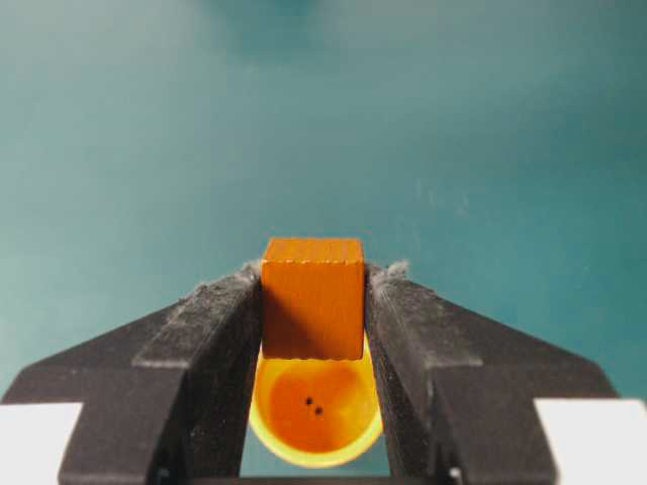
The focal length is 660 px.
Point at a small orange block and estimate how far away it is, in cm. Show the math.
Position in the image: (310, 277)
Edge pixels: (312, 238), (312, 357)
Apparent span = 357 - 238 = 119 px
Physical span ≈ 2.7 cm
Distance from the camera = focal length × physical span / apparent span = 660 × 2.7 / 119 = 15.0 cm
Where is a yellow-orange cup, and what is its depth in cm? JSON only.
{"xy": [315, 408], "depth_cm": 32.4}
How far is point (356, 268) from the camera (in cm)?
13.7
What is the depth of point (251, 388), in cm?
13.6
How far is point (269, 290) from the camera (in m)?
0.140
